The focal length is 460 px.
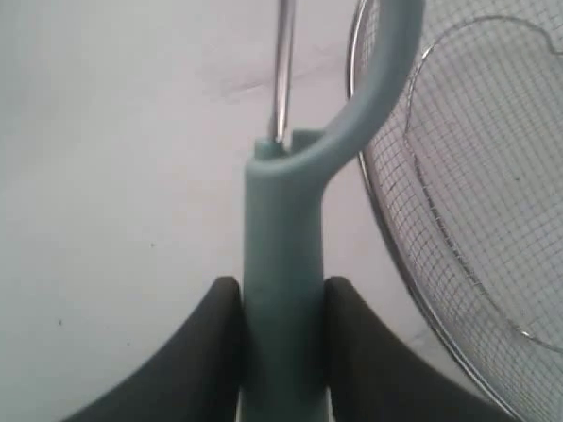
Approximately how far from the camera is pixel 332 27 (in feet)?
0.89

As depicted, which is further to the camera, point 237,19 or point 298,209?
point 237,19

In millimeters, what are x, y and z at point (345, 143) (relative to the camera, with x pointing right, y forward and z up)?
(15, 106, 16)

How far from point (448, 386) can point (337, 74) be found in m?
0.23

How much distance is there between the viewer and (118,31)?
262mm

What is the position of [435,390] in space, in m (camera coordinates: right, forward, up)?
(0.023, 0.071, -0.027)

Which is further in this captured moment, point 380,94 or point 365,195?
point 365,195

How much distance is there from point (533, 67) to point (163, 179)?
229mm

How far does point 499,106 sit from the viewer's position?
280 millimetres

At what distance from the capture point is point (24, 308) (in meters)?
0.27

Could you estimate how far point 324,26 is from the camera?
27.0 centimetres

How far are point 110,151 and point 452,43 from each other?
0.685ft

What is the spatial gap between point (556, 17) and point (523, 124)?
0.06 meters

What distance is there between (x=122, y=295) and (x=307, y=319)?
19.0 cm

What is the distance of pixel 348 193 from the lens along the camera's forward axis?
0.906 feet

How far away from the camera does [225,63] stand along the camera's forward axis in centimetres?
26.8

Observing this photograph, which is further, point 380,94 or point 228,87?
point 228,87

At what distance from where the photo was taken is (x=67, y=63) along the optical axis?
26.1 centimetres

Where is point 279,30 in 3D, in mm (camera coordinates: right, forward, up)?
(-1, 269, 106)

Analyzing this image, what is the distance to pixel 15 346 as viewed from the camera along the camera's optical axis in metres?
0.27
